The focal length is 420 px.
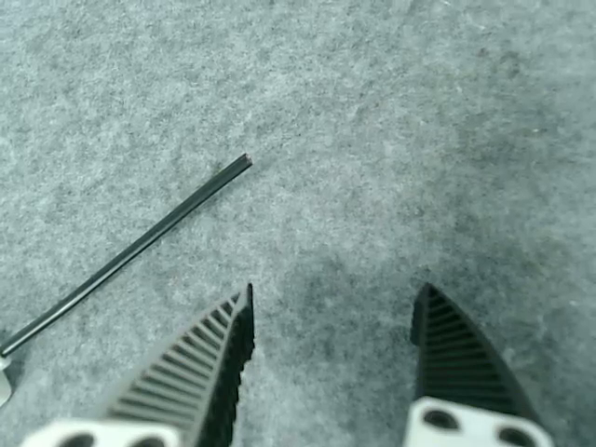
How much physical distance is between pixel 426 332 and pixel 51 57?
0.198 m

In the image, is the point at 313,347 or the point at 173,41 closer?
the point at 313,347

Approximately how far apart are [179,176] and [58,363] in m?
0.082

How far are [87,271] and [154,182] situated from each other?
0.042m

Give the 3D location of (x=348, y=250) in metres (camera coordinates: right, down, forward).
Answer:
(0.018, 0.009, 0.141)

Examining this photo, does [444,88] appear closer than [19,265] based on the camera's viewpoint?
Yes

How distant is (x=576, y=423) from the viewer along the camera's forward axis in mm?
118

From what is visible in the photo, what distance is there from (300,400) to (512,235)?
0.085 metres

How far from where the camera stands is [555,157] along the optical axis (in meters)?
0.134

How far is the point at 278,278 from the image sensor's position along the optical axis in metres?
0.144

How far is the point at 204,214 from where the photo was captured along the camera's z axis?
0.156 metres

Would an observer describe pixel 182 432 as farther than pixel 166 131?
No

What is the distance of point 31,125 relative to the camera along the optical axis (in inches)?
7.27

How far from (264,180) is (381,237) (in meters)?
0.047

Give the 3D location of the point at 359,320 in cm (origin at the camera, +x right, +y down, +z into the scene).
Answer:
(2.1, 3.1, 13.6)

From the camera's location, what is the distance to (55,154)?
0.178 metres

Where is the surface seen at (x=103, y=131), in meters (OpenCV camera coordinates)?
(-0.080, -0.039, 0.175)

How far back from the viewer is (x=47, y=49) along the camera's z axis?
0.193 m

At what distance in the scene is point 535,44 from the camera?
0.143 metres

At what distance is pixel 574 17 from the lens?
14.1cm

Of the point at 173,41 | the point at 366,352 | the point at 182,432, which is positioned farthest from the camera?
the point at 173,41

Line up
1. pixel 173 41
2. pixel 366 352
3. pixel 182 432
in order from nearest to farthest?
pixel 182 432
pixel 366 352
pixel 173 41

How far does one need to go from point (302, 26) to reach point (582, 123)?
104 millimetres
